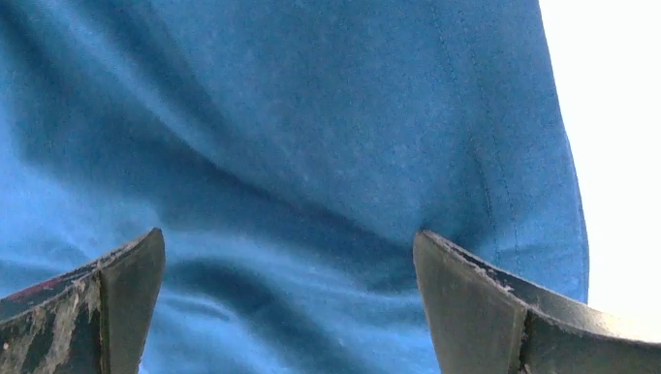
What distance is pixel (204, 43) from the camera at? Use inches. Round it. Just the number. 5
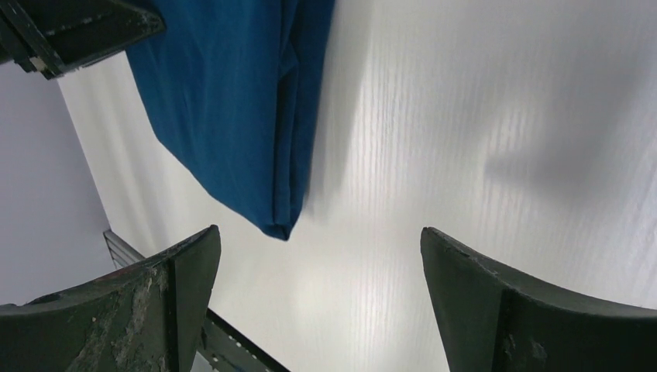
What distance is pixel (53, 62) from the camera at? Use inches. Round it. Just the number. 9
